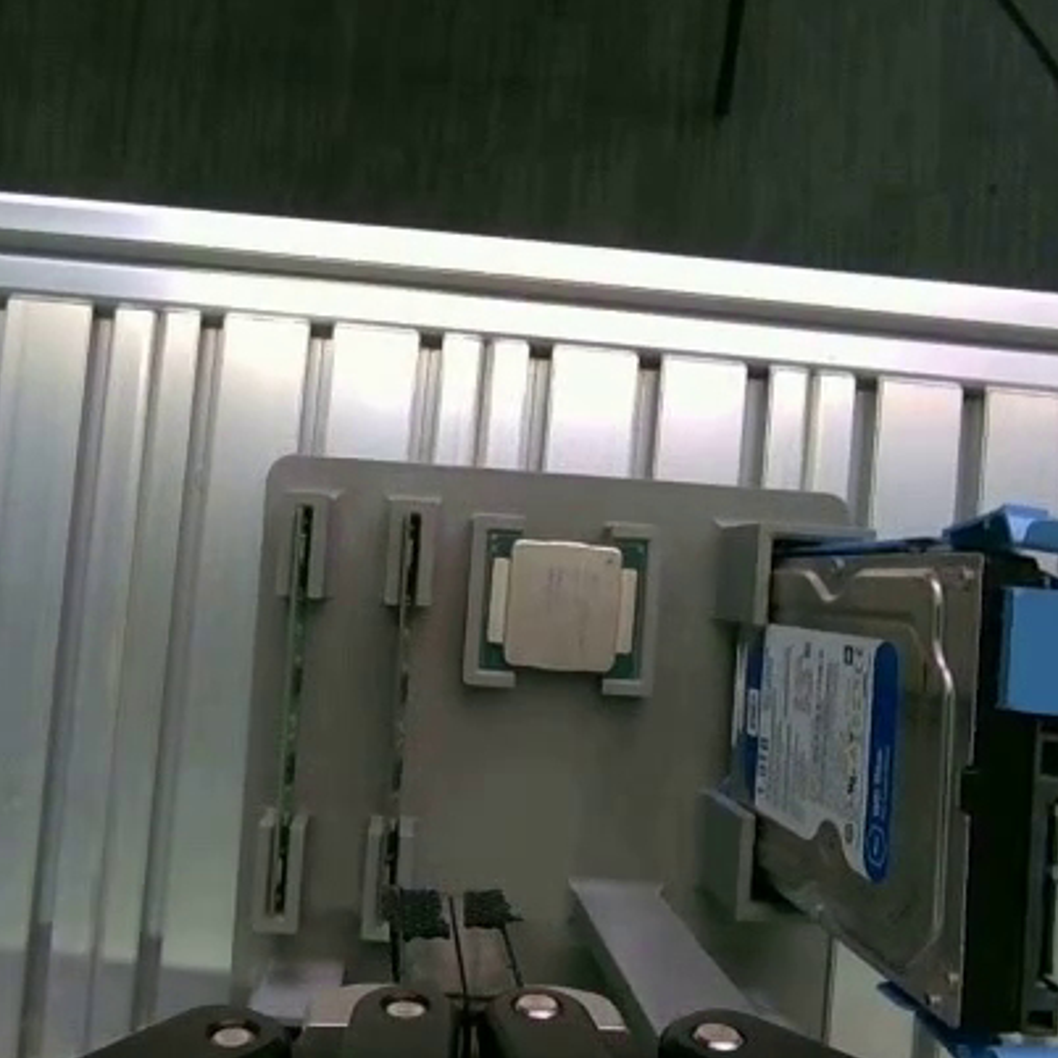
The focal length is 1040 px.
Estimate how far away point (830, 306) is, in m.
0.378
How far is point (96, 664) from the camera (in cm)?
36.9
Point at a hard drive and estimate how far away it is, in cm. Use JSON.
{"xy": [906, 796], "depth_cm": 23.9}
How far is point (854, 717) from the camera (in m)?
0.268
